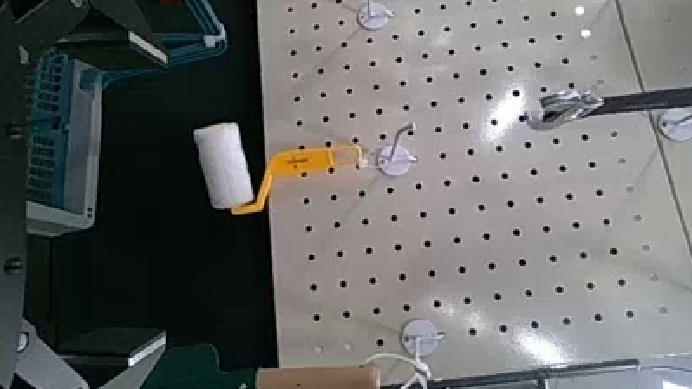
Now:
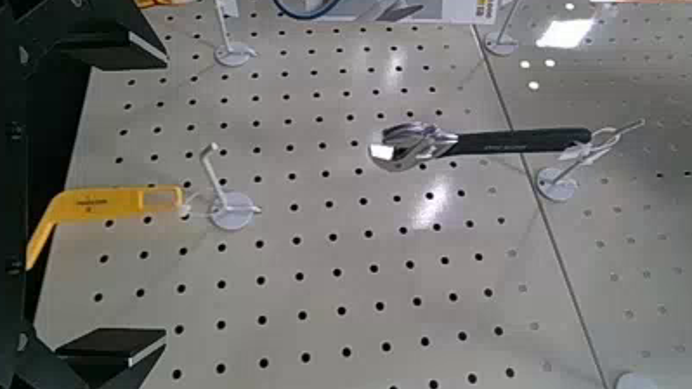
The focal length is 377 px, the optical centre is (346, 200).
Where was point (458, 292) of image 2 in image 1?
[581, 221]
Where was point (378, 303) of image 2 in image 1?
[515, 230]
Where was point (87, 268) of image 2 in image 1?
[296, 208]
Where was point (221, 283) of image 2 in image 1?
[393, 217]
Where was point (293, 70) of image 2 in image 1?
[428, 28]
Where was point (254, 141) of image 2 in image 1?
[403, 100]
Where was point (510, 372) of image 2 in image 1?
[622, 282]
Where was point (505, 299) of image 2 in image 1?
[621, 227]
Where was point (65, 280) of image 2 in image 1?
[283, 217]
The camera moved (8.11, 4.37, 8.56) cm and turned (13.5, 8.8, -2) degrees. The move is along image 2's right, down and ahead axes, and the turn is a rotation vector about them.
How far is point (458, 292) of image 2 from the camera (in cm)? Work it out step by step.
In image 1: (581, 221)
Lens distortion: small
With the camera's turn undone = (581, 221) rotated by (-13.5, -8.8, 2) degrees = (513, 315)
Parallax in x = 513 - 458 = 55 px
Pixels from centre = 513 - 346 = 167 px
Depth = (focal length * move right - pixels from centre * move ahead) / parallax = (377 * 8.11 - 167 * 8.56) / 55 = (3057.47 - 1429.52) / 55 = 1627.95 / 55 = 29.6 cm
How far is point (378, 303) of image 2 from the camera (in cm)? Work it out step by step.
In image 1: (515, 230)
Lens distortion: small
With the camera's turn undone = (515, 230) rotated by (-13.5, -8.8, 2) degrees = (453, 324)
Parallax in x = 453 - 378 = 75 px
Pixels from centre = 453 - 346 = 107 px
Depth = (focal length * move right - pixels from centre * move ahead) / parallax = (377 * 8.11 - 107 * 8.56) / 75 = (3057.47 - 915.92) / 75 = 2141.55 / 75 = 28.6 cm
